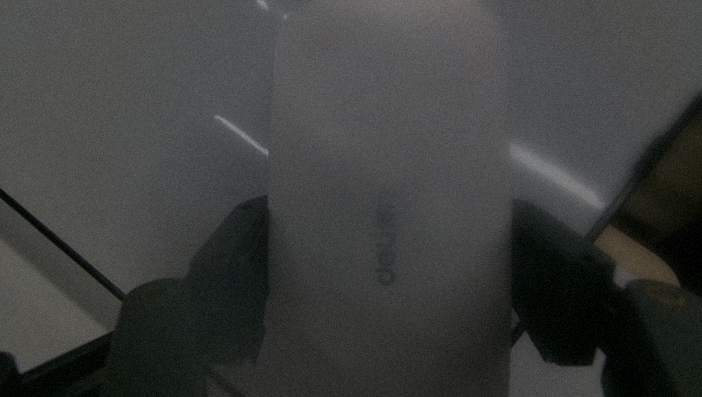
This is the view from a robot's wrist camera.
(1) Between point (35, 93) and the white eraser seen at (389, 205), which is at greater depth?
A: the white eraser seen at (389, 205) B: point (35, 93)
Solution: B: point (35, 93)
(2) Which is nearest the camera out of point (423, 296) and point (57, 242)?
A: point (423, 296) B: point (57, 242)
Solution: A: point (423, 296)
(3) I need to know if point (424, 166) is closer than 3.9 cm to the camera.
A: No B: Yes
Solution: A: No
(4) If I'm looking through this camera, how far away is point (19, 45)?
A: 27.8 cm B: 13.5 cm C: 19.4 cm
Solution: B: 13.5 cm
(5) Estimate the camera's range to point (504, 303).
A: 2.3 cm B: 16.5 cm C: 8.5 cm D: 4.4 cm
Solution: C: 8.5 cm
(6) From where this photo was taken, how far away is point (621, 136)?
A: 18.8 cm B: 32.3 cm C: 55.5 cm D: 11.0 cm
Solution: D: 11.0 cm
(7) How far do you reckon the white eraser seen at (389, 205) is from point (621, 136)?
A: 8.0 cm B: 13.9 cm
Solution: A: 8.0 cm
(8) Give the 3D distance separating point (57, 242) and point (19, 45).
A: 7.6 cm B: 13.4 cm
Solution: A: 7.6 cm
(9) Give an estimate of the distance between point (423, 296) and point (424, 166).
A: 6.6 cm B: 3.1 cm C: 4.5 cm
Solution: B: 3.1 cm
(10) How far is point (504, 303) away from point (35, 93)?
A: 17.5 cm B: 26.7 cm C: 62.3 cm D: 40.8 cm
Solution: A: 17.5 cm
